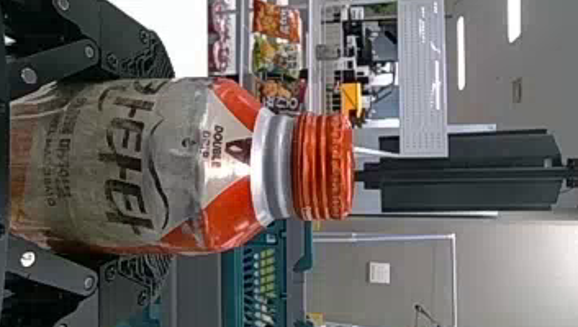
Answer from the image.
(1) Say which is nearer to the lens: pixel [478, 30] or pixel [274, 33].
Solution: pixel [274, 33]
(2) what depth is pixel [539, 174] at
Measure in m. Leave out the unit.
Solution: 1.30
(3) Which one is more in the foreground, pixel [315, 23] or pixel [413, 295]?
Solution: pixel [315, 23]
(4) Estimate the camera's range to pixel [508, 296]. Measure in m. Leave out the unit.
Solution: 1.99
(5) How far do you reckon pixel [274, 33] is from pixel [478, 193]? Measure in m. Leave out the unit.
Solution: 1.10
(6) Report the depth value at pixel [478, 193]. Measure in m. Leave out the unit.
Solution: 1.42
(7) Could you tell me how far apart pixel [315, 23] and pixel [478, 30] really are? Measure in m. Leave out the unit.
Solution: 4.36
(8) I want to know how far pixel [413, 295] is from pixel [539, 174]. Measure in m. Leave out the unit.
Solution: 1.15
